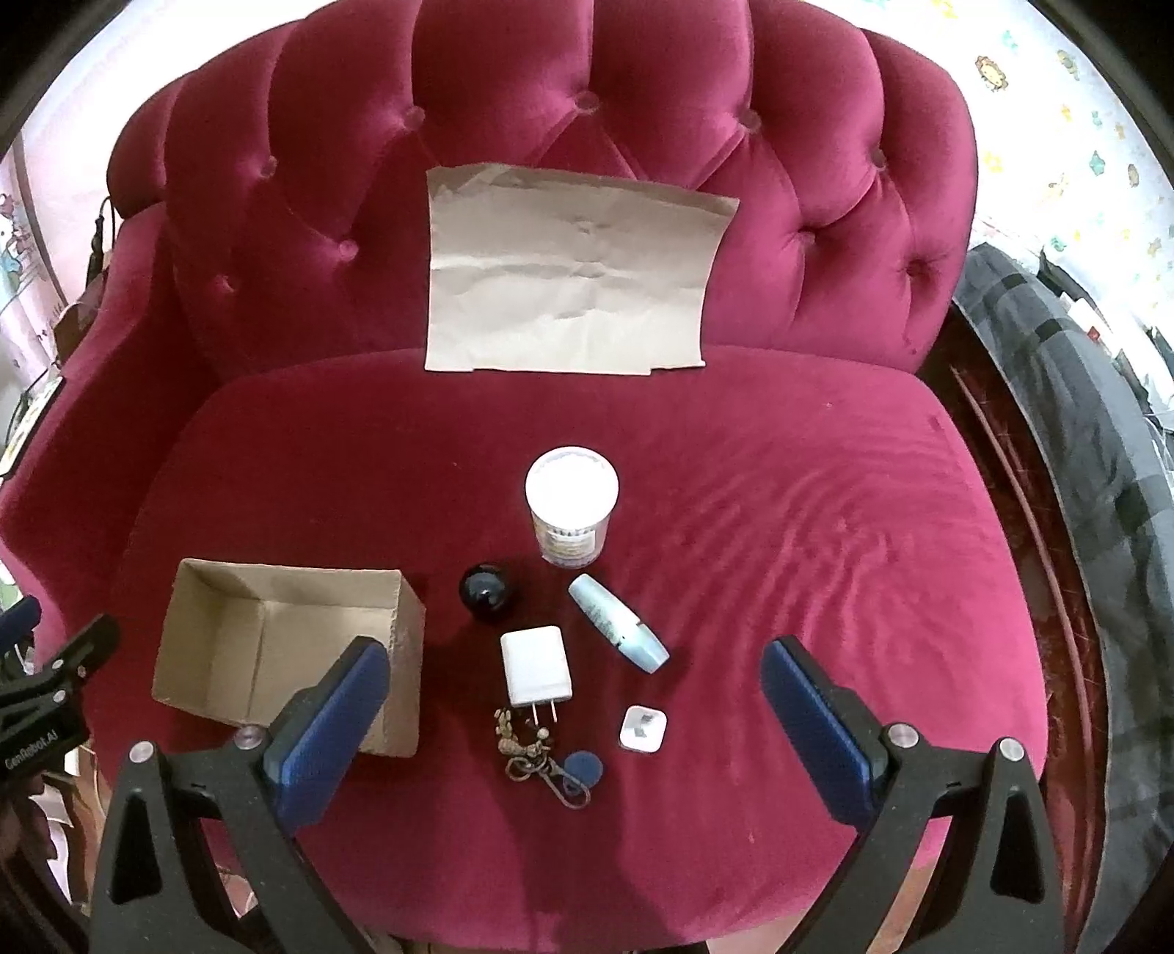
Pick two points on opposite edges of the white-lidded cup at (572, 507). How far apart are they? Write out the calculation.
Actual span ≈ 5.4 cm
Edges: (529, 507), (613, 507)
Span in the image = 613 - 529 = 84 px
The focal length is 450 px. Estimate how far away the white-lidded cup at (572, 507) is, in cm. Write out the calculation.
Distance = focal length × actual span / span in the image = 450 × 5.4 / 84 = 28.9 cm
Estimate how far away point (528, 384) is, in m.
0.451
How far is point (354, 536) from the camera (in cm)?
35.6
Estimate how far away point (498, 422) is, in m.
0.425
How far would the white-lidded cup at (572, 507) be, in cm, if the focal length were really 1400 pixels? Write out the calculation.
Distance = focal length × actual span / span in the image = 1400 × 5.4 / 84 = 90.0 cm
